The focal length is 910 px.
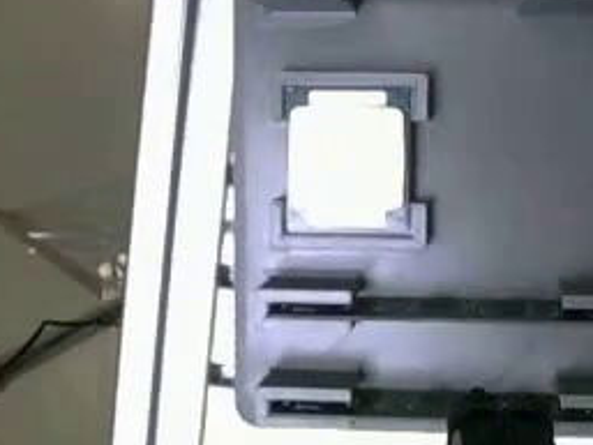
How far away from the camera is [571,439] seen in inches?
13.54

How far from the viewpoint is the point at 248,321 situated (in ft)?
1.169

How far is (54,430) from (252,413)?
1015 millimetres

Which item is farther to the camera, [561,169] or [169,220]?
[169,220]

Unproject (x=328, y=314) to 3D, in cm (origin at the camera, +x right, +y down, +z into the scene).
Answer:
(1.2, 3.2, 32.5)

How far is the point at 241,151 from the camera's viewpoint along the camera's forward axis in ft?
1.147

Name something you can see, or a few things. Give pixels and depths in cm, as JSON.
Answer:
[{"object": "processor", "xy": [347, 162], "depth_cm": 32.8}]

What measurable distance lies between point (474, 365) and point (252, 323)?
0.086 metres

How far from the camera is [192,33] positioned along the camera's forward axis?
362 millimetres

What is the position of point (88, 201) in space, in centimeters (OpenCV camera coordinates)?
(-27.1, -2.9, 125.8)

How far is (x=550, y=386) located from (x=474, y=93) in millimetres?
113

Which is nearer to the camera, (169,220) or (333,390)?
(333,390)

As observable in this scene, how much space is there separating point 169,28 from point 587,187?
17.1cm

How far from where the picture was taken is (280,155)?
34.2cm

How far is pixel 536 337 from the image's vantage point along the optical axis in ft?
1.093

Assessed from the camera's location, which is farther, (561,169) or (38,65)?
(38,65)

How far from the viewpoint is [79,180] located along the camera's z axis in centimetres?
125.8

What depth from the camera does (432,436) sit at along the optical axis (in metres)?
0.353
